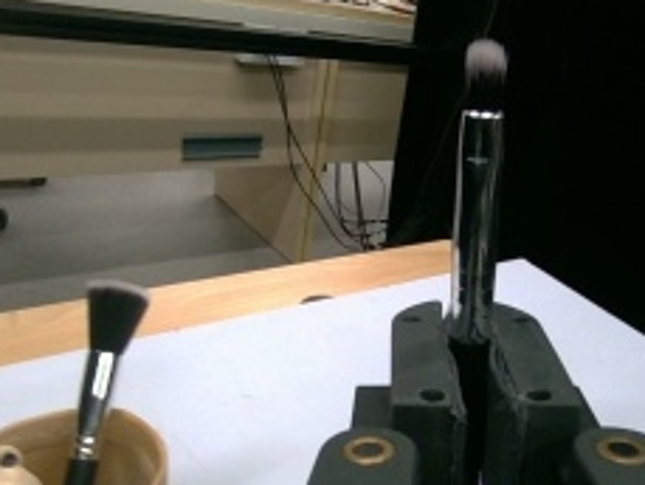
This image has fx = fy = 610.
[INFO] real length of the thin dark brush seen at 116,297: 30 mm
